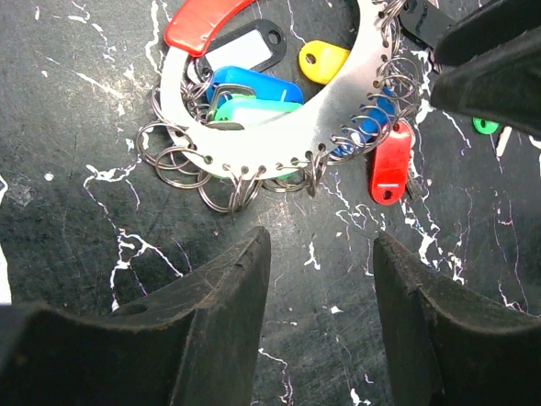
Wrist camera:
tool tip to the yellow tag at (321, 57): 9.9 centimeters
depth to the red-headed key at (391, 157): 22.4 centimeters
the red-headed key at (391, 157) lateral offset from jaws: 3.9 centimeters right
